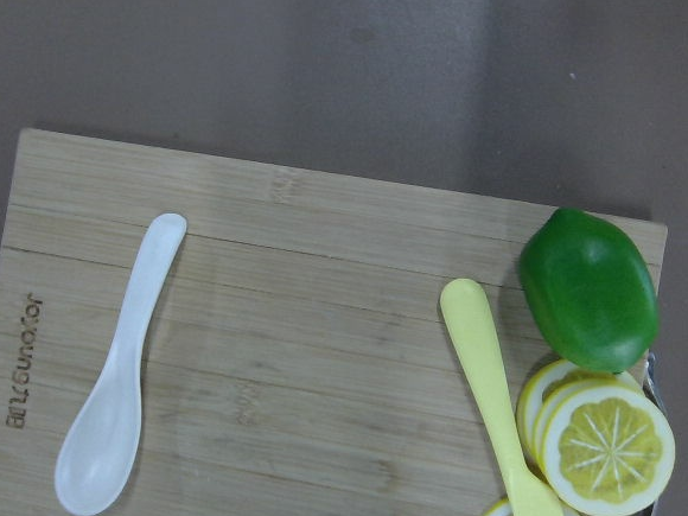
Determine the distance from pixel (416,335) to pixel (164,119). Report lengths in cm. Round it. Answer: 18 cm
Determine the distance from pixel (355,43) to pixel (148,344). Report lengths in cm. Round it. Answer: 19 cm
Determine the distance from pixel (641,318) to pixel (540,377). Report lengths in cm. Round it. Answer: 6 cm
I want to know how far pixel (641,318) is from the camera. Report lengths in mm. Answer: 223 mm
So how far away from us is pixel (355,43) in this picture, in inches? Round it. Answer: 11 in
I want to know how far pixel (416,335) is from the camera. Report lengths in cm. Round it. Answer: 27 cm
